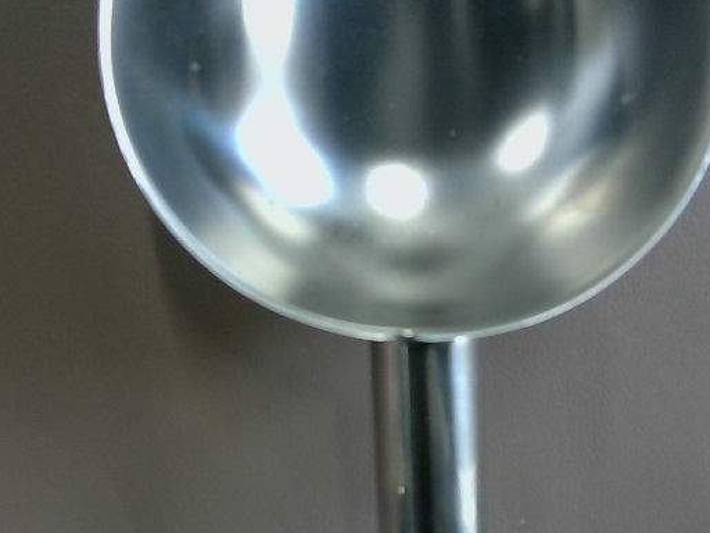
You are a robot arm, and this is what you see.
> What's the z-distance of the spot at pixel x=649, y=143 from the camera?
Around 0.121 metres
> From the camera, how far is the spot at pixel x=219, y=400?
Around 0.155 metres
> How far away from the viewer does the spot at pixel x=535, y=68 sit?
Around 0.134 metres
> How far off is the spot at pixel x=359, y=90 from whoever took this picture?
Around 0.136 metres
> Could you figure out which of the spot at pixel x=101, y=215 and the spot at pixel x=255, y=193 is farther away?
The spot at pixel x=101, y=215
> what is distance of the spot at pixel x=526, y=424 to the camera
Around 0.159 metres
